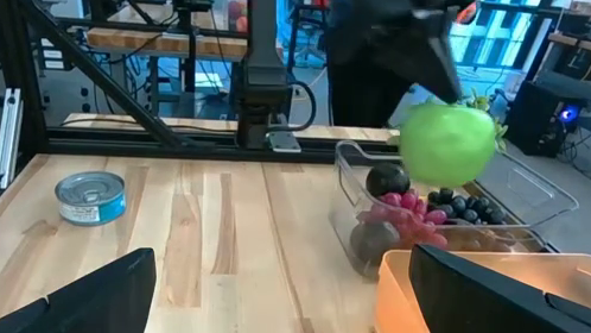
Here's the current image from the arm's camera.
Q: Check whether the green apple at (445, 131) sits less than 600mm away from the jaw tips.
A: Yep
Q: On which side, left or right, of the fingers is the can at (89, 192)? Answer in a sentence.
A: Measured against the claw, the can at (89, 192) lies left.
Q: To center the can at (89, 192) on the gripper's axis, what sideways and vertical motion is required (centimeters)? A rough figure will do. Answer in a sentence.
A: The alignment correction needed for the can at (89, 192) in the gripper's own frame is 22cm left and 11cm down.
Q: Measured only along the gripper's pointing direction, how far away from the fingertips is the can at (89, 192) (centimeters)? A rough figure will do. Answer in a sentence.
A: Counting only the direction the gripper points, the can at (89, 192) is ahead of the jaw tips by 37cm.
